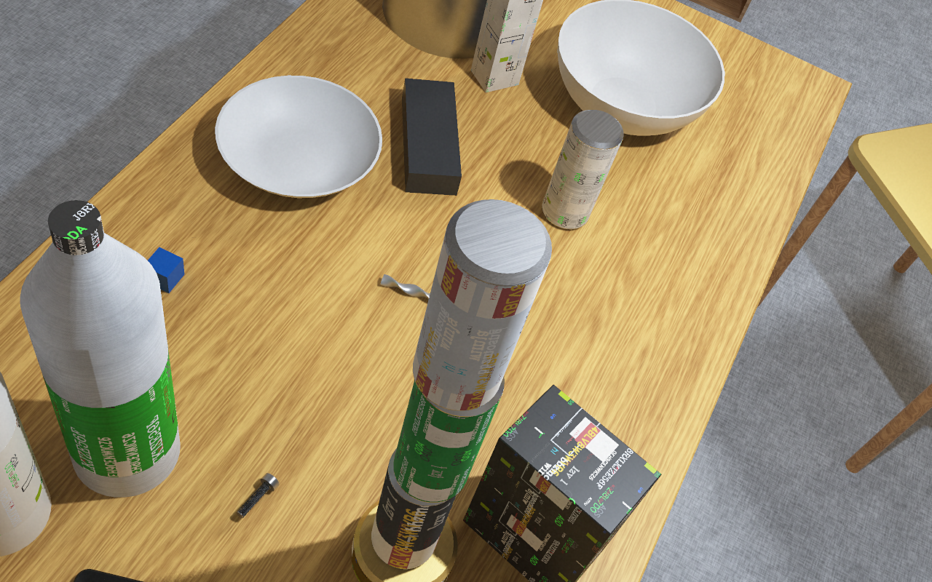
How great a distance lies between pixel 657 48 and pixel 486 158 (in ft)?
0.92

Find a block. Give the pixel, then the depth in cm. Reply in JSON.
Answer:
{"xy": [430, 137], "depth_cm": 108.0}

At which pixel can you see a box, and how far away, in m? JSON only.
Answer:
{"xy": [557, 490], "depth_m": 0.726}

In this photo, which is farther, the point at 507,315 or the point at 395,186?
the point at 395,186

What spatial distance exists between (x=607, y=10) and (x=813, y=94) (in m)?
0.30

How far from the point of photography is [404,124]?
1110 mm

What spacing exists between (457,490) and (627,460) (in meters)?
0.14

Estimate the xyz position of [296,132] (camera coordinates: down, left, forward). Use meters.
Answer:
(-0.172, 0.184, 1.087)

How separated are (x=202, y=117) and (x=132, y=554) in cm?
48.7

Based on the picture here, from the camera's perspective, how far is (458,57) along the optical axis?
120.4 cm

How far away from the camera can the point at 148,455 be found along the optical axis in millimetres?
788

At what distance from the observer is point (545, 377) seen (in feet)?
3.17

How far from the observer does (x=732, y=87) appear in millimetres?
1263

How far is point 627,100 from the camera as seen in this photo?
1.21m

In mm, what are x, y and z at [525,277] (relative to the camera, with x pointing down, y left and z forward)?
(-6, -28, 479)

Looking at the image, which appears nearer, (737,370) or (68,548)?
(68,548)

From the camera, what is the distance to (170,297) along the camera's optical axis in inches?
37.24

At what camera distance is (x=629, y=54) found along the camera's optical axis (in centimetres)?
123.6

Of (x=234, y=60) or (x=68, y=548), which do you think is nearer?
(x=68, y=548)
